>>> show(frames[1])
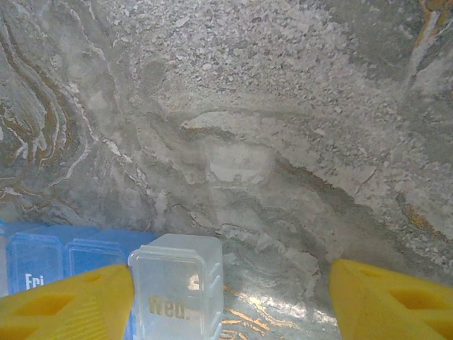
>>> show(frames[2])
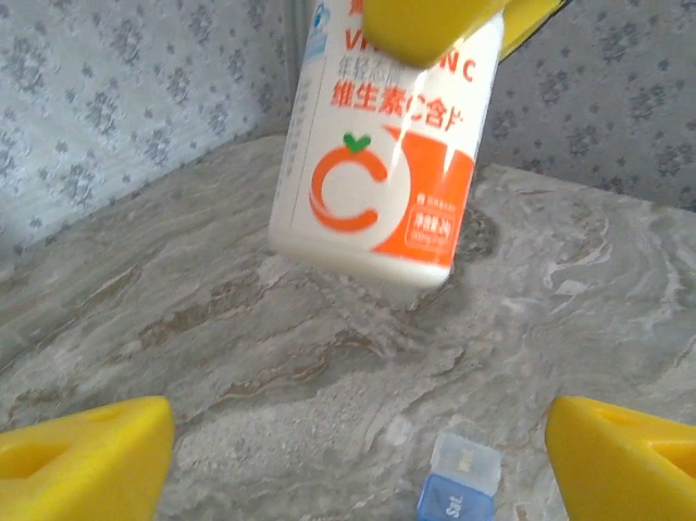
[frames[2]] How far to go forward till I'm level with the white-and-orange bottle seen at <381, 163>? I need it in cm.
1.3 cm.
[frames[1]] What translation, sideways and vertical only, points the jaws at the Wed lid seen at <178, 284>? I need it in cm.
Left by 1.8 cm / down by 0.2 cm.
